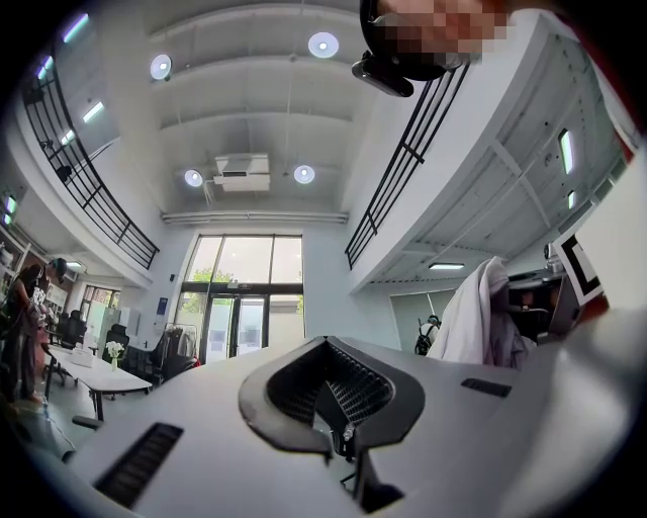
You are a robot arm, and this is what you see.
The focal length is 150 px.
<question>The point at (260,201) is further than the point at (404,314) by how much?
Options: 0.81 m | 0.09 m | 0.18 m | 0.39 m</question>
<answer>0.81 m</answer>
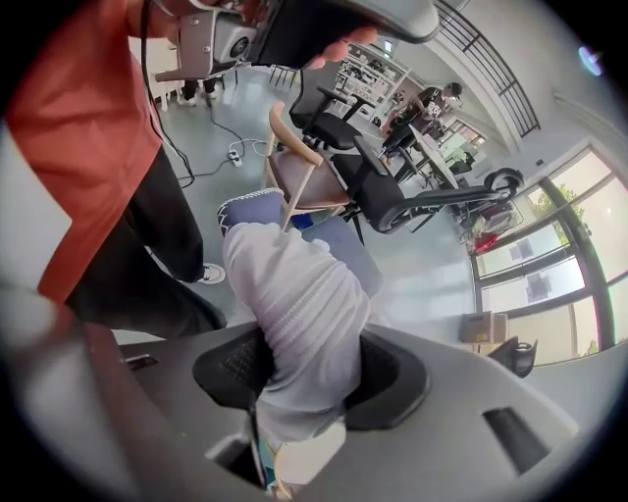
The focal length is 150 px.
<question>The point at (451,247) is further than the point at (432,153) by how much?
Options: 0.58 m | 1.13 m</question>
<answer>1.13 m</answer>
